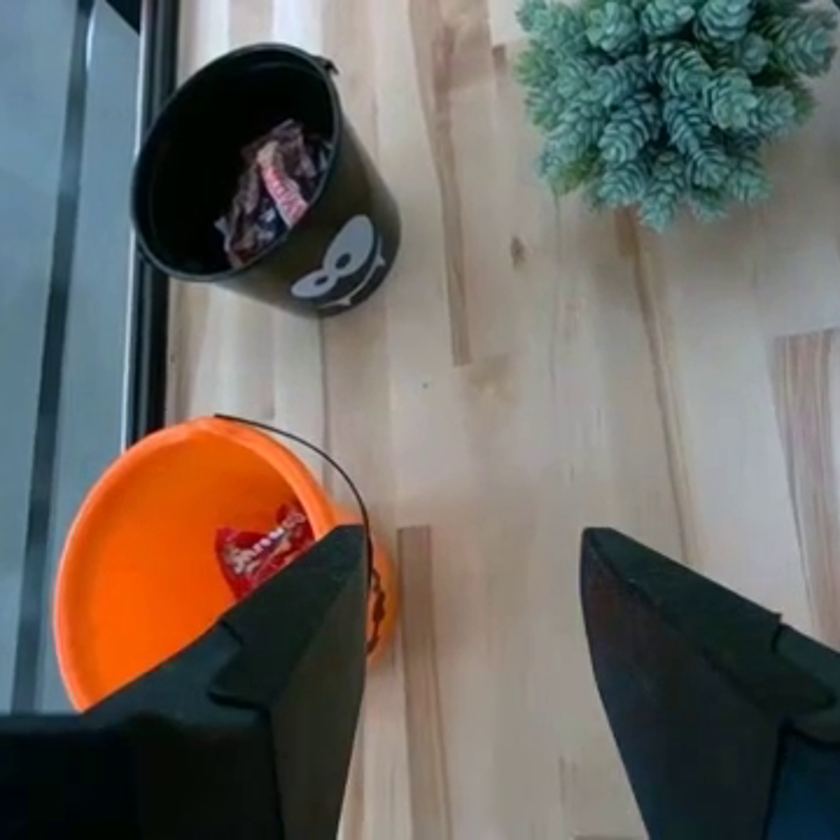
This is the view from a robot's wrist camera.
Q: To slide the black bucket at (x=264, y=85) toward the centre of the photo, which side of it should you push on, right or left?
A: left
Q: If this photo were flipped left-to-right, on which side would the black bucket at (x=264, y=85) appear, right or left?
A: right
